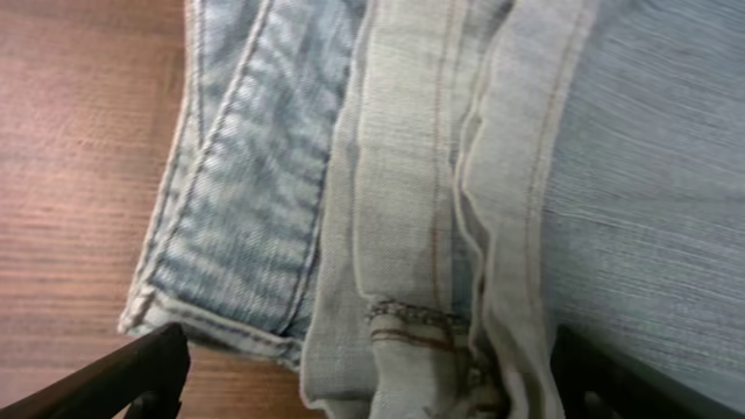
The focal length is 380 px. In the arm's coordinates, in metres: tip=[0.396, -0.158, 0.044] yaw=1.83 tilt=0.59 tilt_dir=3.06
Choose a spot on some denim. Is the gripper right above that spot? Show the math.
Denim: pixel (226, 272)
Going straight down, the gripper lands at: (349, 322)
Gap right in the image ≈ -0.039 m
Gap up in the image ≈ 0.016 m
Image right, in the arm's axes = (cos(yaw), sin(yaw)) = (cos(1.83), sin(1.83)) = (-0.256, 0.967)
Image up, in the arm's axes = (-sin(yaw), cos(yaw)) = (-0.967, -0.256)
Move = gap right × image right + gap up × image up = -0.039 × (-0.256, 0.967) + 0.016 × (-0.967, -0.256) = (-0.005, -0.042) m
New position = tip + move = (0.396, -0.158) + (-0.005, -0.042) = (0.391, -0.200) m
Length of the move = √((-0.005)² + (-0.042)²) = 0.042 m
Lined up (within 0.02 m)? 0.042 ≥ 0.02, so no
